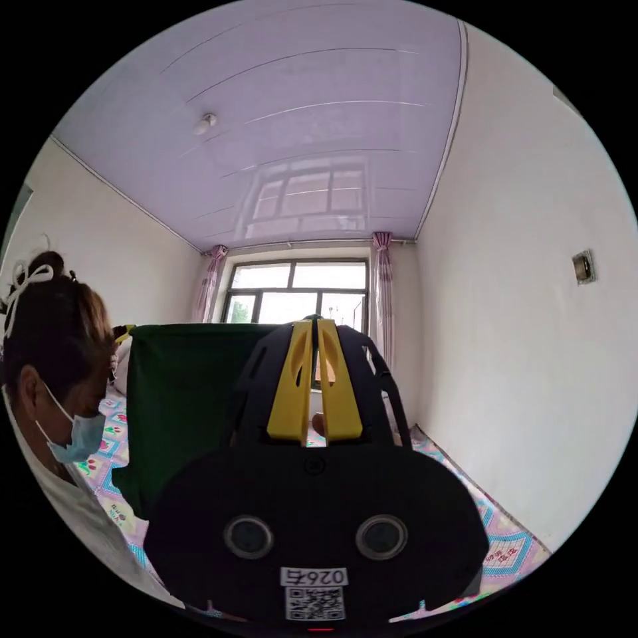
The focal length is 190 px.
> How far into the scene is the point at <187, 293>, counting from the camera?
about 2.814m
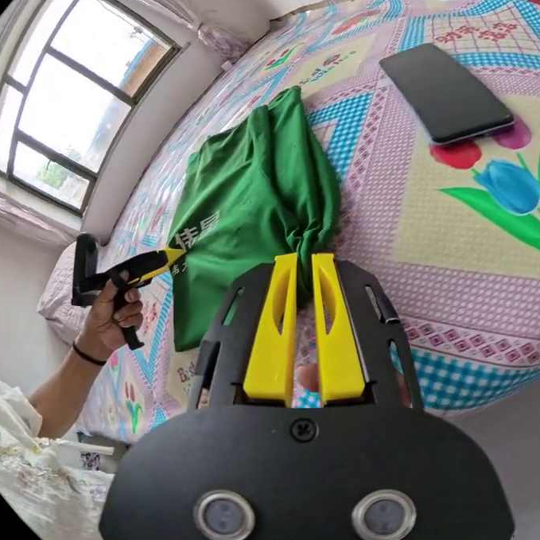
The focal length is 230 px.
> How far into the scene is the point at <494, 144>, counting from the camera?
about 0.118m
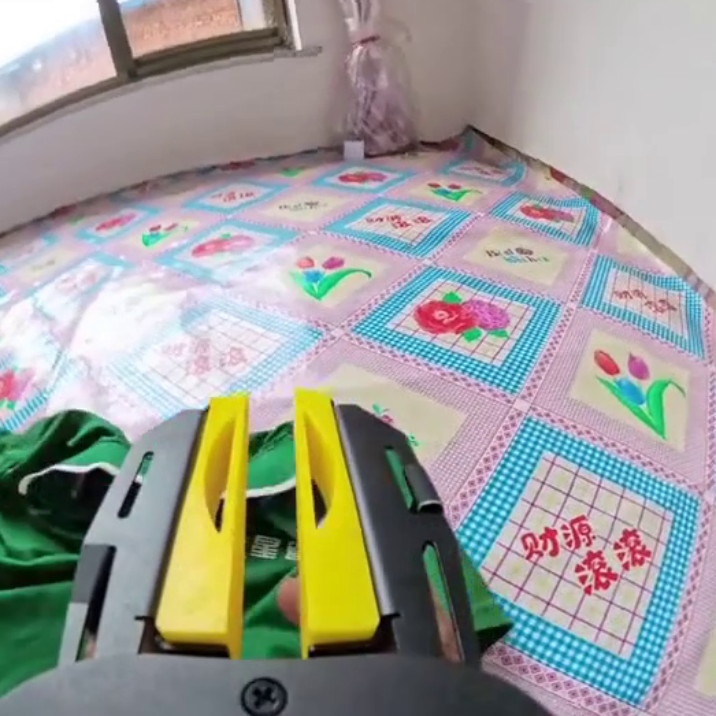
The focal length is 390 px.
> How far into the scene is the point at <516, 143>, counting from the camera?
about 1.271m
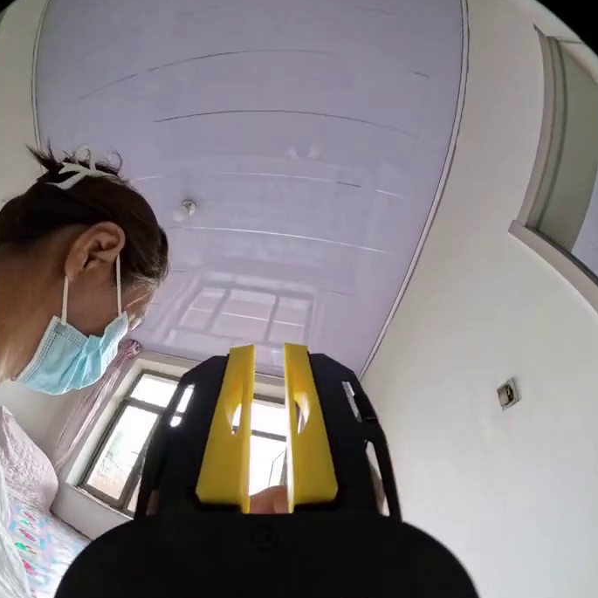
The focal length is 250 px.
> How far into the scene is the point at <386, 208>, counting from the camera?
about 1.937m
